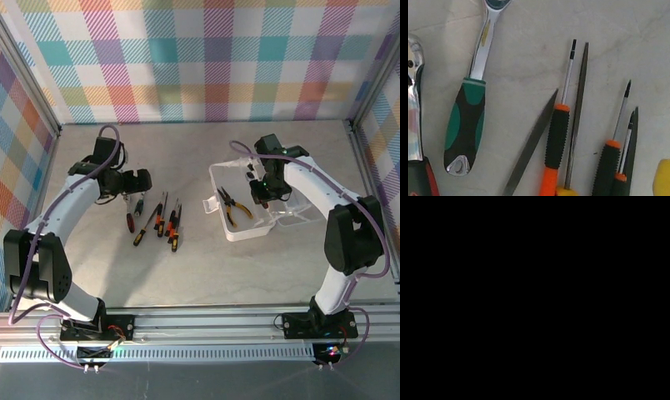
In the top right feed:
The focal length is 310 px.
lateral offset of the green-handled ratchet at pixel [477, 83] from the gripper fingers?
left: 1.3 cm
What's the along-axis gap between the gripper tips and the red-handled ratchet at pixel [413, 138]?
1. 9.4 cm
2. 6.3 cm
1
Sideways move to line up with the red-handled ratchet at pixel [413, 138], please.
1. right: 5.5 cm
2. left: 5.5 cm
2
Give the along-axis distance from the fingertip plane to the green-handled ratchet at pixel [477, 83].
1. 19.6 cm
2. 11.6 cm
2
